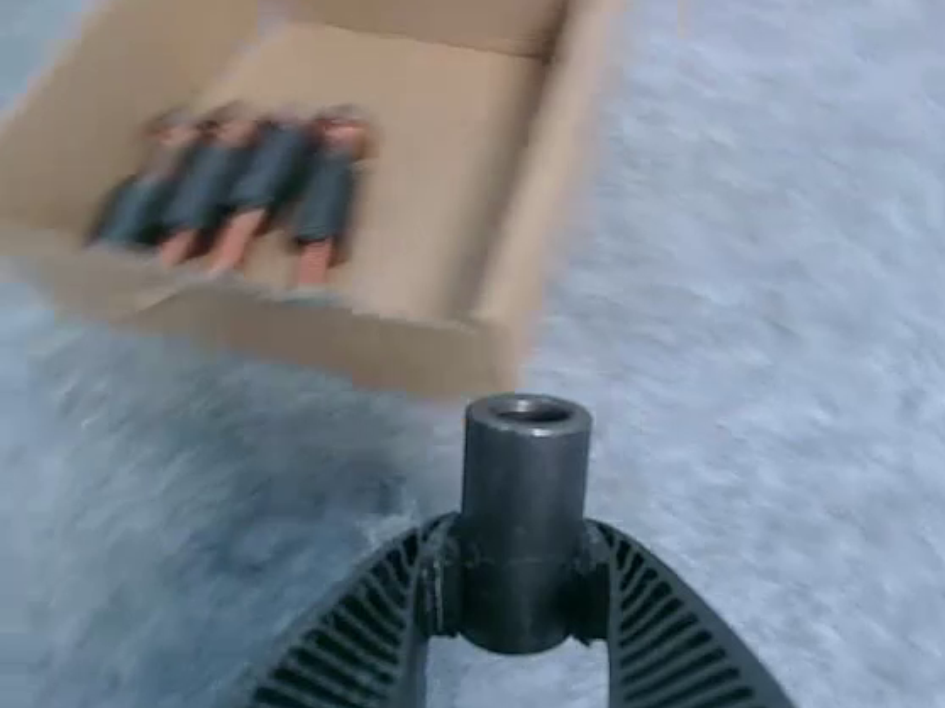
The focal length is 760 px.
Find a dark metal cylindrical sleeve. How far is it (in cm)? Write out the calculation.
Location: (529, 442)
Edge pixels: (511, 653), (527, 394)
Size in pixels = sqrt((527 - 511)^2 + (653 - 394)^2) = 259 px
True size ≈ 3.9 cm
Distance from the camera = focal length * true size / size in pixels = 760 * 3.9 / 259 = 11.4 cm
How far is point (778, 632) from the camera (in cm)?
19.5
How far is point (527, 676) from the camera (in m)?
0.190
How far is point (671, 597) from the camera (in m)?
0.103
